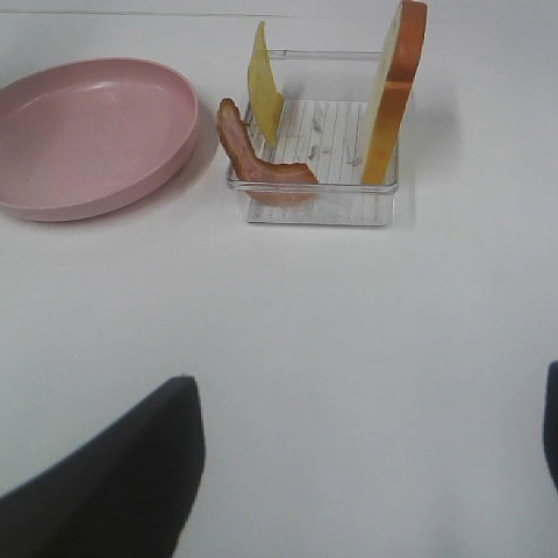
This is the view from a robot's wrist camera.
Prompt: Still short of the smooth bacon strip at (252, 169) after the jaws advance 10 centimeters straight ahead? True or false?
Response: true

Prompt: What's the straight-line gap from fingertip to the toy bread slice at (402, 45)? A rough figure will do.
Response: 13 inches

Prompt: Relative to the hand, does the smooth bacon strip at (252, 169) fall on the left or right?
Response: left

